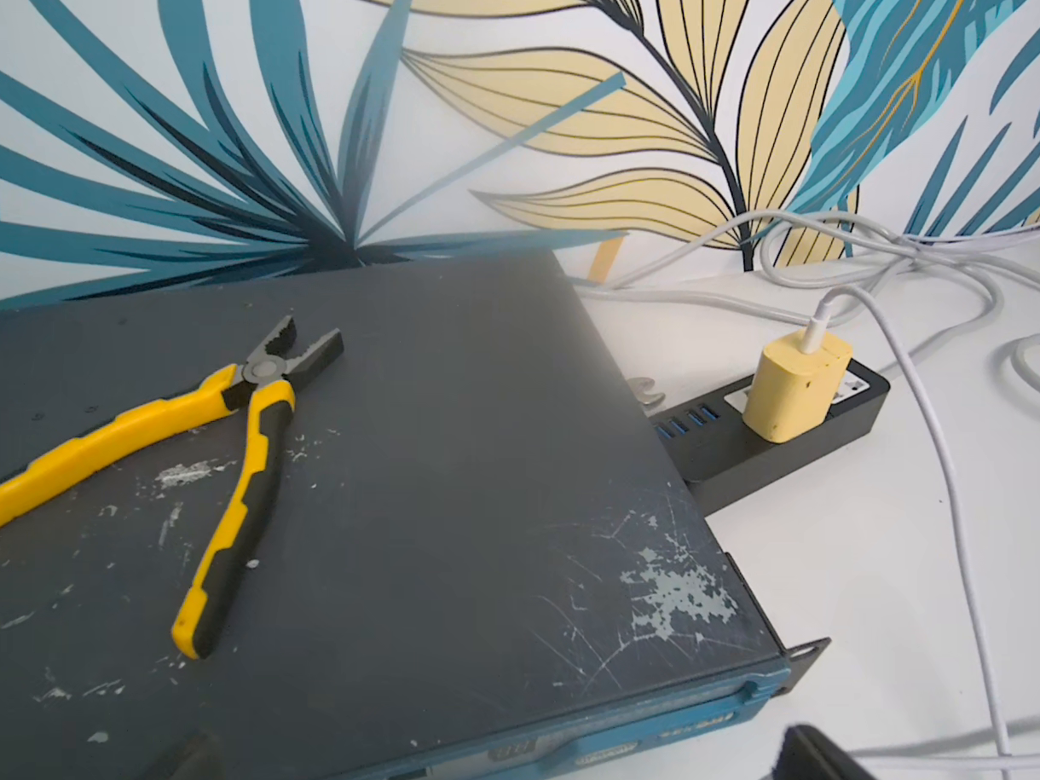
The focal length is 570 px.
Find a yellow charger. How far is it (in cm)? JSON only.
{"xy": [797, 379], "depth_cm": 27.3}
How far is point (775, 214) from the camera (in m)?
0.49
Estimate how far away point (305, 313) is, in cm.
34.0
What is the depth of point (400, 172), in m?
0.40
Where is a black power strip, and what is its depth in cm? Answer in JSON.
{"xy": [729, 461], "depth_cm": 29.0}
